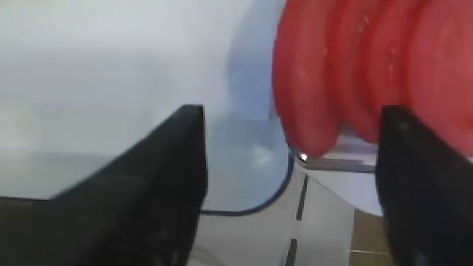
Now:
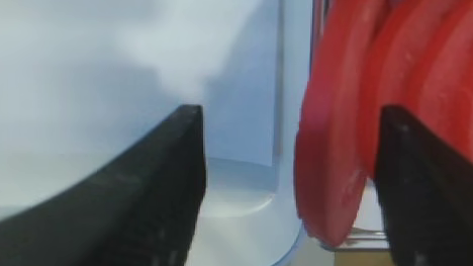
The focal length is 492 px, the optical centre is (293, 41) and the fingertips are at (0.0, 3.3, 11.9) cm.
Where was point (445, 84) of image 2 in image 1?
[390, 41]
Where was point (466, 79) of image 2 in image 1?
[407, 38]
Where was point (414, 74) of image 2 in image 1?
[368, 33]
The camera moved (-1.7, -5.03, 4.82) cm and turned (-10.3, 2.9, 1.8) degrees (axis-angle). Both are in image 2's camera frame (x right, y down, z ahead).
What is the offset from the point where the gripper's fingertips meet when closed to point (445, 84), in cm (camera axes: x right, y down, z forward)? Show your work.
Match in image 1: (390, 41)
Lens distortion: small
Without the rotation = (390, 41) rotated by (10.3, -2.9, -1.8) degrees = (364, -51)
Parallax in y = -51 - 84 = -135 px
Pixels from centre = -51 - 41 = -92 px
Depth = (focal length * move down - pixels from centre * move ahead) / parallax = (492 * (-5.03) - (-92) * 4.82) / (-135) = (-2474.76 - (-443.44)) / (-135) = -2031.32 / (-135) = 15.0 cm
Right of the camera = (x - centre x) * depth / focal length = (445 - 293) * 15.0 / 492 = 4.6 cm
Down from the camera = (y - centre y) * depth / focal length = (84 - 41) * 15.0 / 492 = 1.3 cm
Offset = (right, down, depth) - fingertips = (4.6, 1.3, 15.0) - (0.0, 3.3, 11.9) = (4.6, -2.0, 3.1) cm
Would closing now pinch that exact spot? no
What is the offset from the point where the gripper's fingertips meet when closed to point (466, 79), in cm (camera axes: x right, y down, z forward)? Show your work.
Match in image 1: (407, 38)
Lens distortion: small
Without the rotation = (407, 38) rotated by (10.3, -2.9, -1.8) degrees = (381, -54)
Parallax in y = -54 - 79 = -133 px
Pixels from centre = -54 - 41 = -95 px
Depth = (focal length * move down - pixels from centre * move ahead) / parallax = (492 * (-5.03) - (-95) * 4.82) / (-133) = (-2474.76 - (-457.9)) / (-133) = -2016.86 / (-133) = 15.2 cm
Right of the camera = (x - centre x) * depth / focal length = (466 - 293) * 15.2 / 492 = 5.3 cm
Down from the camera = (y - centre y) * depth / focal length = (79 - 41) * 15.2 / 492 = 1.2 cm
Offset = (right, down, depth) - fingertips = (5.3, 1.2, 15.2) - (0.0, 3.3, 11.9) = (5.3, -2.1, 3.3) cm
Would closing now pinch that exact spot? no
